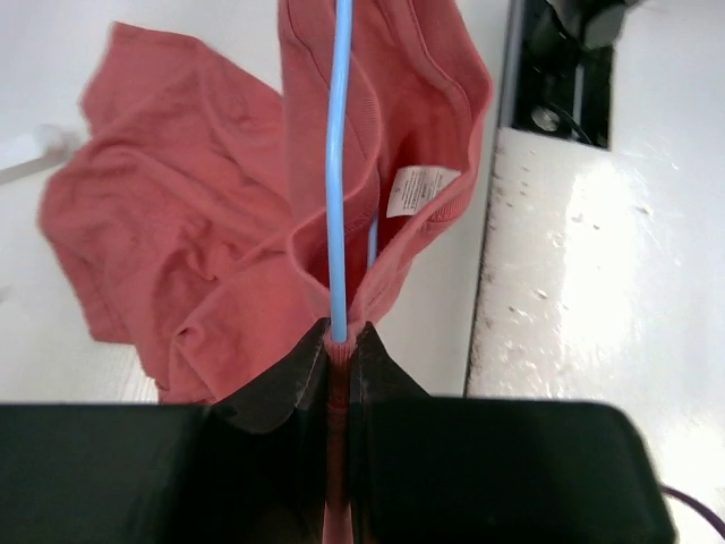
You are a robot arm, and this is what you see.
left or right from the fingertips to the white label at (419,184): right
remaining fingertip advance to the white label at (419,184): 66 millimeters
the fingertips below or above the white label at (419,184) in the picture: below
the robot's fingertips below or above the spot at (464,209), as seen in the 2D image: below
